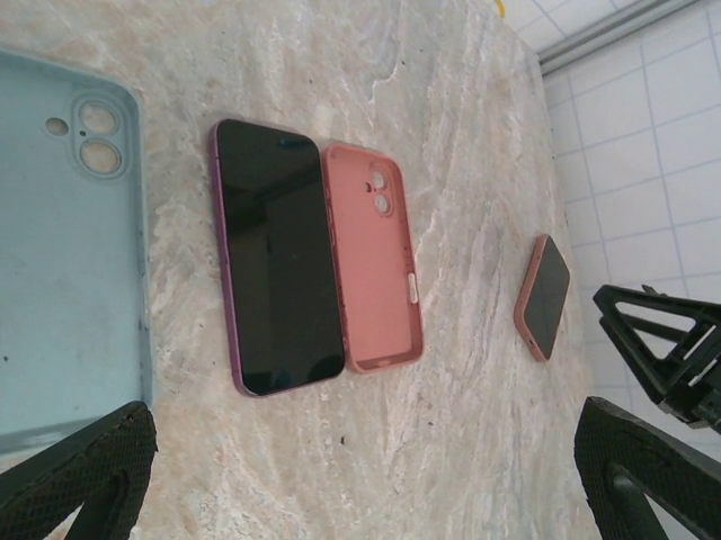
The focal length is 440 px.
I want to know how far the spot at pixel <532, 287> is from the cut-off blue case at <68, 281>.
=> 41.7 centimetres
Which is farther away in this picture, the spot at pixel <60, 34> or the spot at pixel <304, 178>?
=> the spot at pixel <304, 178>
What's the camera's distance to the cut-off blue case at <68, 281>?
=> 17.5 centimetres
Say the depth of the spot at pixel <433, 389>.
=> 33.1 centimetres
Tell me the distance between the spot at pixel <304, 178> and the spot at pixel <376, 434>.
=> 16.7 centimetres
